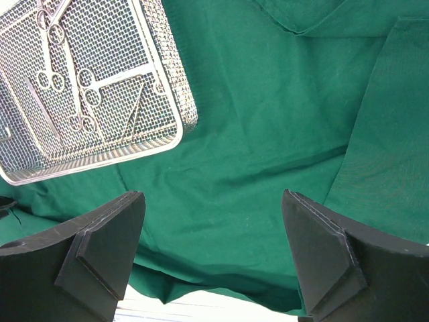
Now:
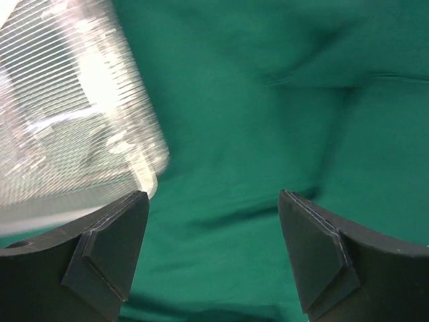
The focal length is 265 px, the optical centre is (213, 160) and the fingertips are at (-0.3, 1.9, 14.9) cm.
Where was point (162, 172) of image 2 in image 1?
[194, 130]
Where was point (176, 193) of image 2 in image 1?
[206, 152]
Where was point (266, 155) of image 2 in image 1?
[292, 112]
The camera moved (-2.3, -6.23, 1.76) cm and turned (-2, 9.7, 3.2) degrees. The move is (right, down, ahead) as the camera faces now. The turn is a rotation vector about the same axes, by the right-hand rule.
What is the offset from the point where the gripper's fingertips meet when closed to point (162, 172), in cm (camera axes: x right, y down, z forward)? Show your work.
In image 1: (194, 130)
Lens distortion: small
Corrected for the turn = (194, 130) rotated by (2, -9.7, -3.2) degrees = (146, 122)
Parallax in y = 122 - 172 = -50 px
Pixels from centre = 122 - 160 = -38 px
Depth = (focal length * move down - pixels from centre * move ahead) / parallax = (265 * (-6.23) - (-38) * 1.76) / (-50) = (-1650.95 - (-66.88)) / (-50) = -1584.07 / (-50) = 31.7 cm
Right of the camera = (x - centre x) * depth / focal length = (162 - 213) * 31.7 / 265 = -6.1 cm
Down from the camera = (y - centre y) * depth / focal length = (172 - 160) * 31.7 / 265 = 1.4 cm
From the fingertips = (right, down, depth) - fingertips = (-6.1, 1.4, 31.7) - (-0.3, 1.9, 14.9) = (-5.8, -0.5, 16.8) cm
Between the fingers? no
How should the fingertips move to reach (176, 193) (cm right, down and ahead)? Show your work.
In image 1: (206, 152)
Lens distortion: small
Corrected for the turn = (206, 152) rotated by (2, -9.7, -3.2) degrees = (160, 144)
Parallax in y = 144 - 193 = -49 px
Pixels from centre = 144 - 160 = -16 px
Depth = (focal length * move down - pixels from centre * move ahead) / parallax = (265 * (-6.23) - (-16) * 1.76) / (-49) = (-1650.95 - (-28.16)) / (-49) = -1622.79 / (-49) = 33.1 cm
Right of the camera = (x - centre x) * depth / focal length = (176 - 213) * 33.1 / 265 = -4.6 cm
Down from the camera = (y - centre y) * depth / focal length = (193 - 160) * 33.1 / 265 = 4.1 cm
From the fingertips = (right, down, depth) - fingertips = (-4.6, 4.1, 33.1) - (-0.3, 1.9, 14.9) = (-4.3, 2.2, 18.2) cm
Between the fingers? no
